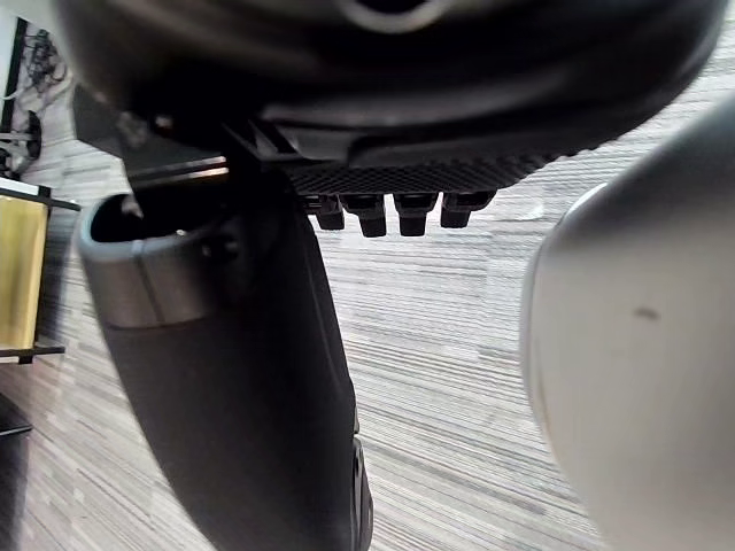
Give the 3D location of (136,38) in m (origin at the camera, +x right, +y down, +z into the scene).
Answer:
(-0.028, -0.028, 0.040)

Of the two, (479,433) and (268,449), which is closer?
(268,449)

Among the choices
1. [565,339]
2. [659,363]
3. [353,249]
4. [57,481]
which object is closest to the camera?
[659,363]

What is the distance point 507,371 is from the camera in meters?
0.57

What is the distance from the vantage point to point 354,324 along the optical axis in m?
0.72

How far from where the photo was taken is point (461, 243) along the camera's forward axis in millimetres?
630

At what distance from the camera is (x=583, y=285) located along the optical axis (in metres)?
0.21

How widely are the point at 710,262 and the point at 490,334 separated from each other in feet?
1.48

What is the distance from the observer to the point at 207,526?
0.194ft

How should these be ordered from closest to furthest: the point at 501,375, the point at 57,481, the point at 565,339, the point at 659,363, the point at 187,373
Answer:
the point at 187,373
the point at 659,363
the point at 565,339
the point at 501,375
the point at 57,481

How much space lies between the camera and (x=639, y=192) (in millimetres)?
195

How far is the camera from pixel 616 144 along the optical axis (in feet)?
1.74

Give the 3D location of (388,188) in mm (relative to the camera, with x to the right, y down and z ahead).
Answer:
(3, -20, 76)

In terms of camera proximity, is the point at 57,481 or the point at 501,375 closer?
the point at 501,375

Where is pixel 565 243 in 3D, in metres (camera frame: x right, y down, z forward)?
(0.125, -0.024, 0.228)

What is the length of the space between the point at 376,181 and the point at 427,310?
0.59 metres

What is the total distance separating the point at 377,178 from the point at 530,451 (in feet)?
1.98

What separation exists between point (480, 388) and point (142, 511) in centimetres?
102.4

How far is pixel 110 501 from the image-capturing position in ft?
3.41

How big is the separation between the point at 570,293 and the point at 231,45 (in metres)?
0.23

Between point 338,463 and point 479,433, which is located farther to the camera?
point 479,433

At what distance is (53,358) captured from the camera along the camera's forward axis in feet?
4.38

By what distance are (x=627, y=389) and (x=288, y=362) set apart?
20.4cm
